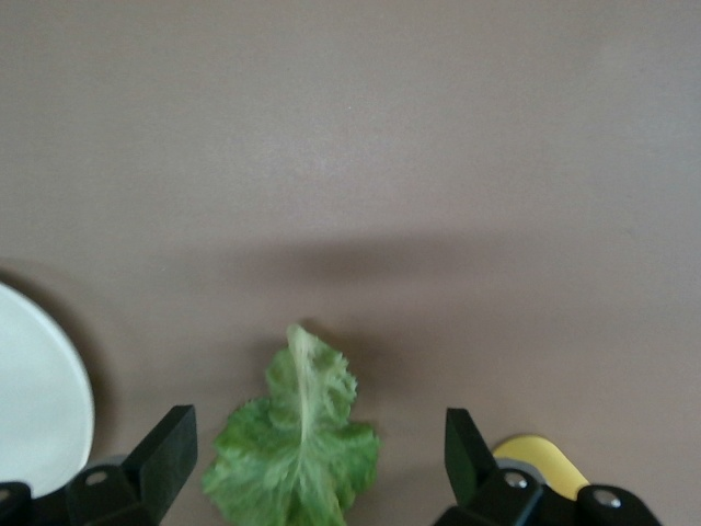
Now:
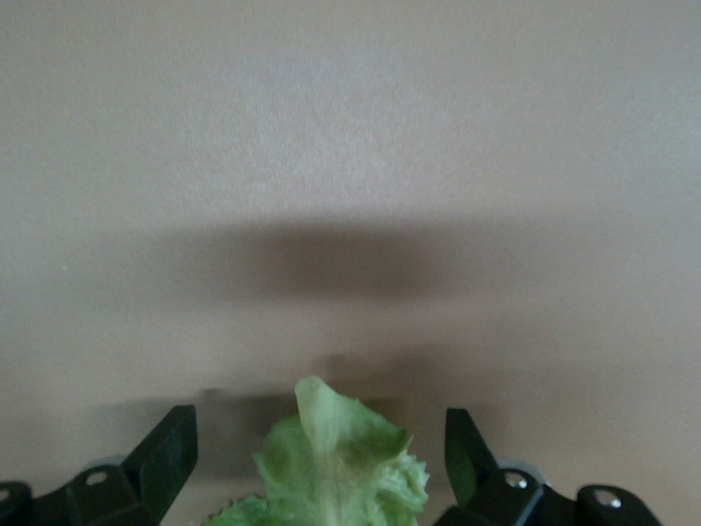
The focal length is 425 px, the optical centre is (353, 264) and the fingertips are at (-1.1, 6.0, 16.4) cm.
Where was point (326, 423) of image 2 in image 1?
[301, 349]
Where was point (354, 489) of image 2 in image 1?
[315, 383]
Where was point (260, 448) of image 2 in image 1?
[268, 366]
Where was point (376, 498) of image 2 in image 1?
[328, 392]
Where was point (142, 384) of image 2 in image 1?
[204, 332]
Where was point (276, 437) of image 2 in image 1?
[276, 360]
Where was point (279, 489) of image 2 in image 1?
[277, 388]
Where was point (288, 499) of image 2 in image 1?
[282, 393]
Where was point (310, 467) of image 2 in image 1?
[293, 374]
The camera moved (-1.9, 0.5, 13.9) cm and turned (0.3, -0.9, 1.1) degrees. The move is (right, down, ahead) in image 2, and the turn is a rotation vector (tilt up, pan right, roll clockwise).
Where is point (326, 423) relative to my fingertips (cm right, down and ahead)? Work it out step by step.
Same point in image 1: (301, 349)
Lens distortion: small
With the camera's turn undone = (301, 349) rotated by (-0.3, 0.9, -1.1) degrees = (309, 352)
Shift in y = 352 - 423 = -71 px
Pixels from centre = 352 - 264 = 88 px
Depth = (focal length * move down - pixels from centre * move ahead) / shift = (425 * 0.5 - 88 * 13.9) / (-71) = (212.5 - 1223.2) / (-71) = -1010.7 / (-71) = 14.2 cm
Right of the camera = (x - centre x) * depth / focal length = (326 - 353) * 14.2 / 425 = -0.9 cm
Down from the camera = (y - centre y) * depth / focal length = (423 - 264) * 14.2 / 425 = 5.3 cm
Offset = (right, down, depth) - fingertips = (-0.9, 5.3, 14.2) - (-1.1, 6.0, 16.4) = (0.2, -0.7, -2.2) cm
If I closed now, would that point be between the fingertips? yes
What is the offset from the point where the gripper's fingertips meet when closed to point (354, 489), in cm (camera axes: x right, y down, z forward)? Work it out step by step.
Same point in image 1: (315, 383)
Lens distortion: small
With the camera's turn undone = (315, 383) rotated by (-0.3, 0.9, -1.1) degrees = (324, 386)
Shift in y = 386 - 489 = -103 px
Pixels from centre = 386 - 264 = 122 px
Depth = (focal length * move down - pixels from centre * move ahead) / shift = (425 * 0.5 - 122 * 13.9) / (-103) = (212.5 - 1695.8) / (-103) = -1483.3 / (-103) = 14.4 cm
Right of the camera = (x - centre x) * depth / focal length = (354 - 353) * 14.4 / 425 = 0.0 cm
Down from the camera = (y - centre y) * depth / focal length = (489 - 264) * 14.4 / 425 = 7.6 cm
Offset = (right, down, depth) - fingertips = (0.0, 7.6, 14.4) - (-1.1, 6.0, 16.4) = (1.1, 1.6, -2.0) cm
If I closed now, would that point be between the fingertips? maybe
